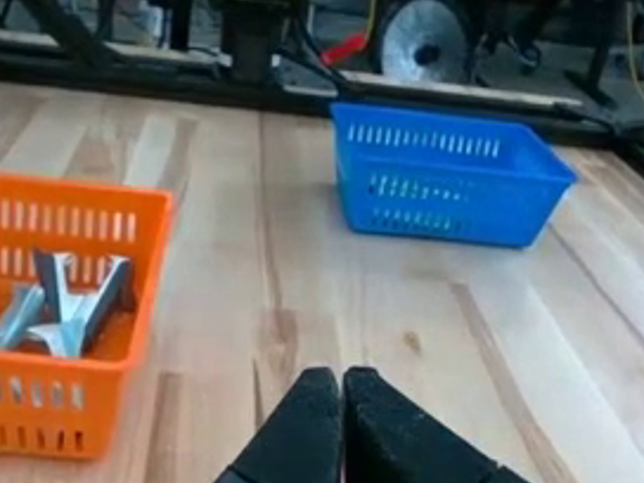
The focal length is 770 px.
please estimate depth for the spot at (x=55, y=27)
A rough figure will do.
roughly 68 cm
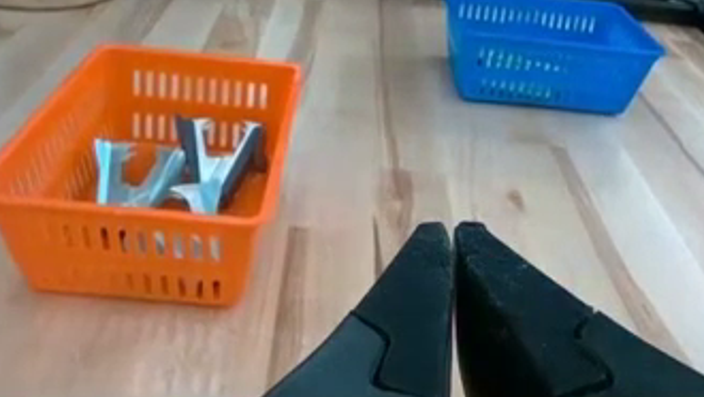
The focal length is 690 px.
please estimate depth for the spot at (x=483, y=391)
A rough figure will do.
roughly 9 cm
